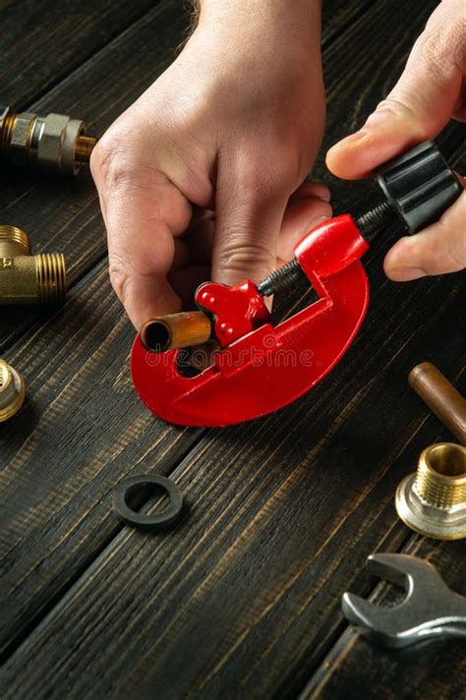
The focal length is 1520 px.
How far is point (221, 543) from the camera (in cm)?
51.8
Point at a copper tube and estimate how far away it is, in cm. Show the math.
Pixel: (176, 331)
Edge pixels: (140, 337), (211, 324)
Span in the image = sqrt((211 - 140)^2 + (337 - 324)^2) = 72 px
Physical span: about 2.4 cm
Distance from the camera = focal length * physical span / span in the image = 1520 * 2.4 / 72 = 50.7 cm
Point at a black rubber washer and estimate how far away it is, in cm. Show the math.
Pixel: (144, 517)
Edge pixels: (113, 495), (182, 507)
Span in the image = sqrt((182 - 113)^2 + (507 - 495)^2) = 70 px
Physical span: about 2.4 cm
Distance from the camera = focal length * physical span / span in the image = 1520 * 2.4 / 70 = 52.1 cm
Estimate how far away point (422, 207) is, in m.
0.52
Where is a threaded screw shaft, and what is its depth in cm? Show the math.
Pixel: (281, 278)
Edge pixels: (259, 292), (301, 268)
Span in the image = sqrt((301 - 259)^2 + (292 - 268)^2) = 48 px
Physical span: about 1.7 cm
Distance from the camera = focal length * physical span / span in the image = 1520 * 1.7 / 48 = 53.8 cm
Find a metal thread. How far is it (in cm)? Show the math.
Pixel: (51, 277)
Edge pixels: (50, 253), (51, 304)
Span in the image = sqrt((51 - 50)^2 + (304 - 253)^2) = 51 px
Physical span: about 2.0 cm
Distance from the camera = focal length * physical span / span in the image = 1520 * 2.0 / 51 = 59.6 cm
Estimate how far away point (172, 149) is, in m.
0.56
